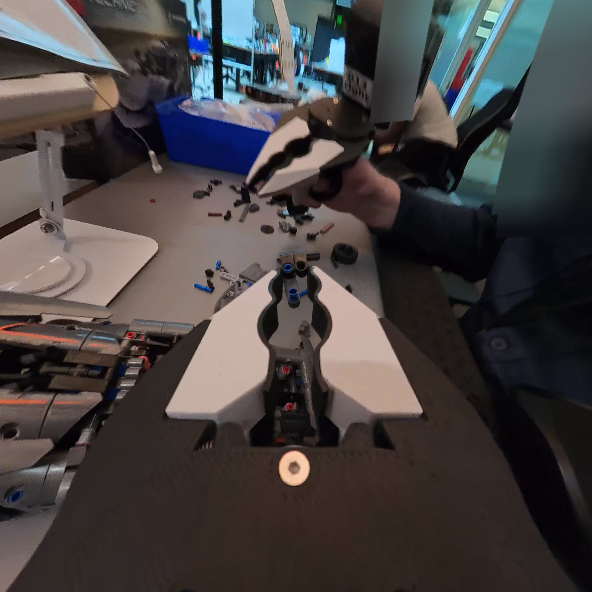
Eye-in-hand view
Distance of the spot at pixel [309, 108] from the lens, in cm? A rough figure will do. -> 27 centimetres
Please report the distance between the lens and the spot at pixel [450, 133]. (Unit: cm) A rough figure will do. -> 142 centimetres
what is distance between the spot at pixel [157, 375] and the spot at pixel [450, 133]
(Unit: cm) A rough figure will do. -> 189 centimetres
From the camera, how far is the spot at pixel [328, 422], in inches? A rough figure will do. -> 8 inches
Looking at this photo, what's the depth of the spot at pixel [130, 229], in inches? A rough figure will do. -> 15 inches
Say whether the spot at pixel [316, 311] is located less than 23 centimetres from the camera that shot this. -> Yes
